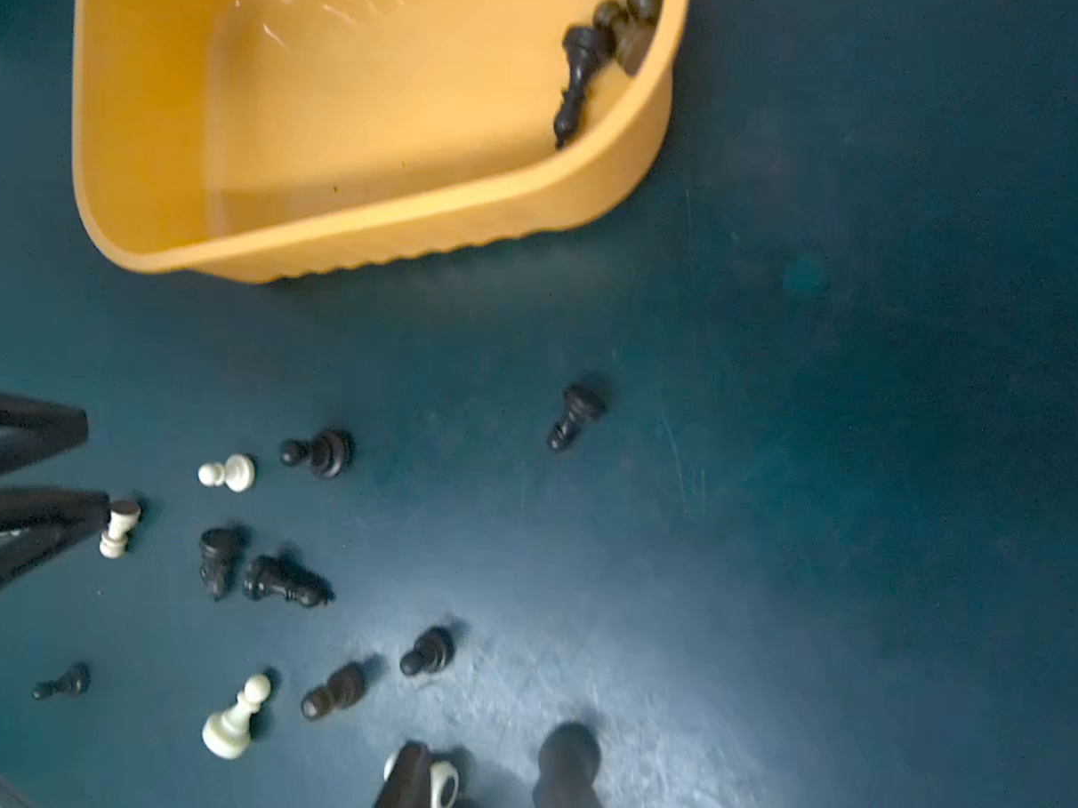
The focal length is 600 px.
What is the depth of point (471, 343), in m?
0.252
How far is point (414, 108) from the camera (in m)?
0.265
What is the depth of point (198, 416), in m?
0.310
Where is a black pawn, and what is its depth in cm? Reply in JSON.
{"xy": [345, 687], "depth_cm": 25.7}
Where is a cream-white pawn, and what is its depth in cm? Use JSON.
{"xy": [227, 735], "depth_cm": 27.3}
